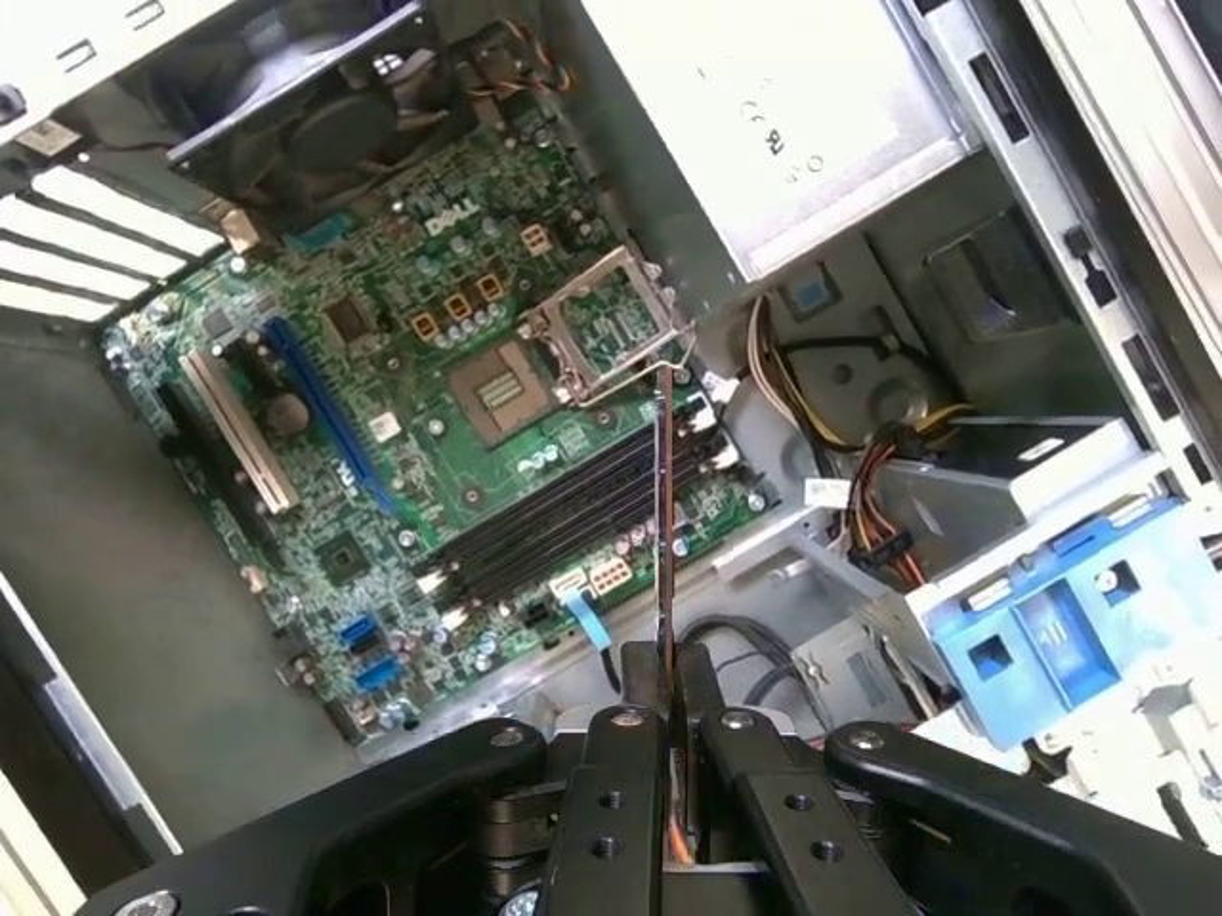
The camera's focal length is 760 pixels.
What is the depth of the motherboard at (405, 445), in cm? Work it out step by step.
Actual size: about 25.1 cm
Opposite edges: (225, 545), (671, 299)
Size in pixels = sqrt((671 - 225)^2 + (545 - 299)^2) = 509 px
Depth = focal length * actual size / size in pixels = 760 * 25.1 / 509 = 37.5 cm
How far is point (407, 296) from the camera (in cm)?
36.7
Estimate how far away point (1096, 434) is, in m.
0.23
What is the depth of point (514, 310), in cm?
36.6
